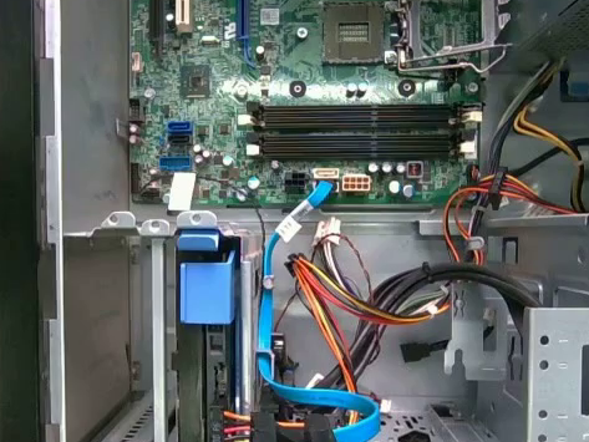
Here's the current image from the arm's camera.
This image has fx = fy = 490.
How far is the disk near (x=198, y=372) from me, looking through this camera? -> 212 mm.
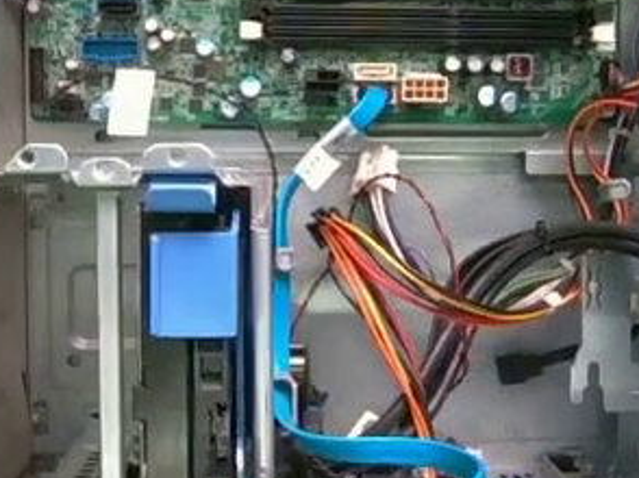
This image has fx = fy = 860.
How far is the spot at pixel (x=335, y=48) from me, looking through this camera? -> 351 mm.
